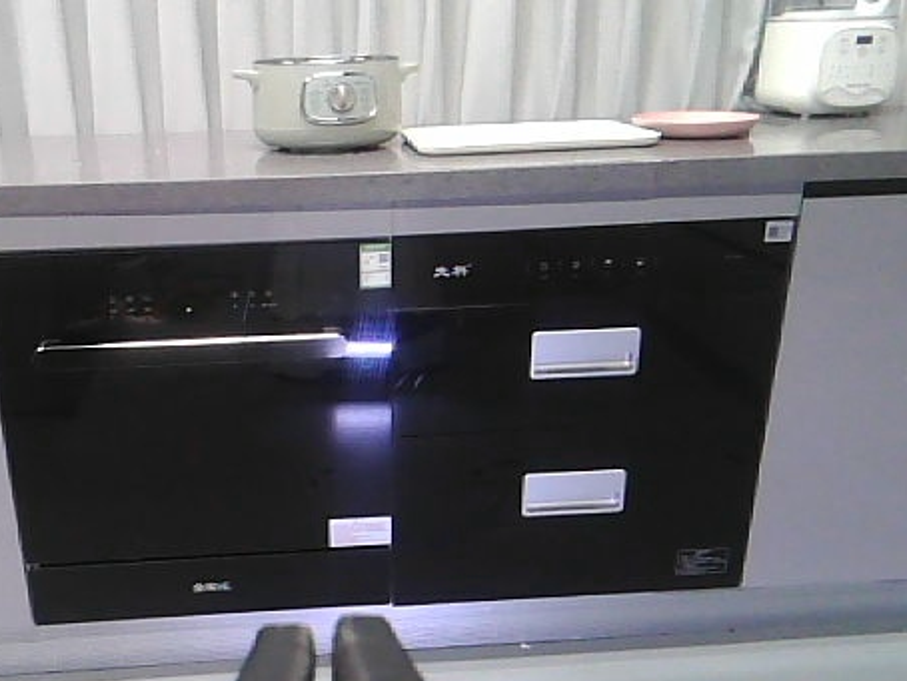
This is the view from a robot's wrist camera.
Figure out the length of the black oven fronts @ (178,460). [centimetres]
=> 115.9 centimetres
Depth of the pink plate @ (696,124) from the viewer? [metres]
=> 1.533 metres
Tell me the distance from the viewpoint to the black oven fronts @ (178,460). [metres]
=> 1.497 metres
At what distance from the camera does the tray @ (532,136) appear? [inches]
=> 61.7 inches
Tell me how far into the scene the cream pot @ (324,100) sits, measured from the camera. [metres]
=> 1.489 metres
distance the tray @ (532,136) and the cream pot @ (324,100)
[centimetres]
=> 34.0 centimetres
